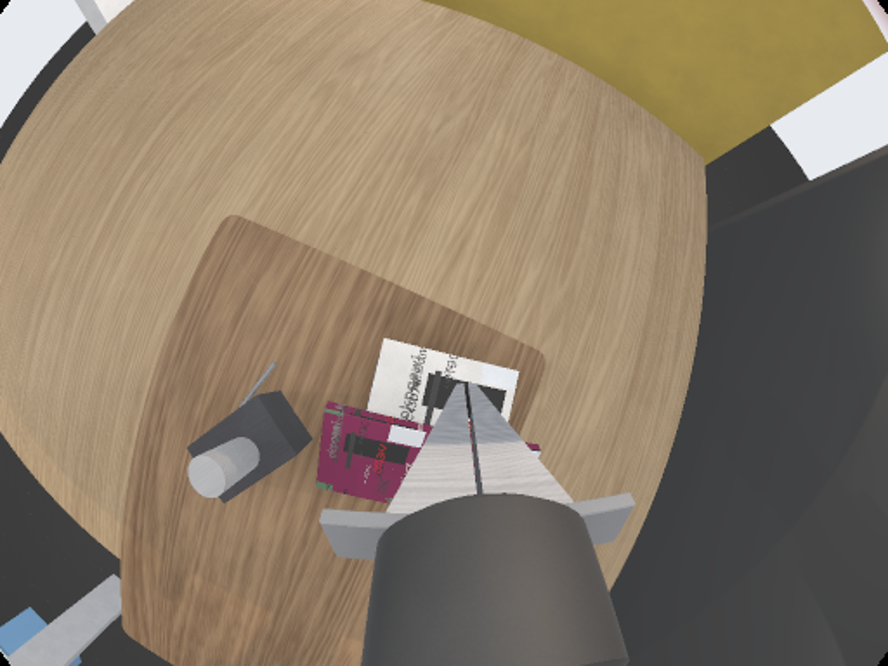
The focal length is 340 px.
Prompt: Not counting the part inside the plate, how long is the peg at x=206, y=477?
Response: About 2.0 in.

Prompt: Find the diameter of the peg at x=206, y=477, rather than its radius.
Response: About 0.8 in.

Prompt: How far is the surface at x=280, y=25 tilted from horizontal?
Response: About 0 degrees.

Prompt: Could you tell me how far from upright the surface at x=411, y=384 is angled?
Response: About 90 degrees.

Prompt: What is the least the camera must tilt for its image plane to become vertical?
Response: About 78 degrees.

